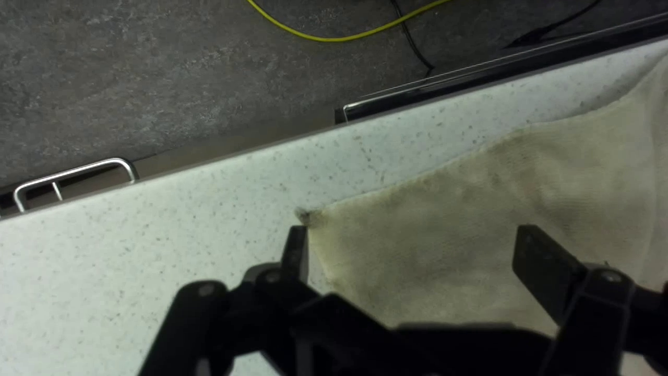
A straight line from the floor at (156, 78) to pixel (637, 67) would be one hundred fourteen centimetres long.
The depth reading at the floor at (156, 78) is one hundred nine centimetres.
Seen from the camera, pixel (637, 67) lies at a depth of twenty centimetres.
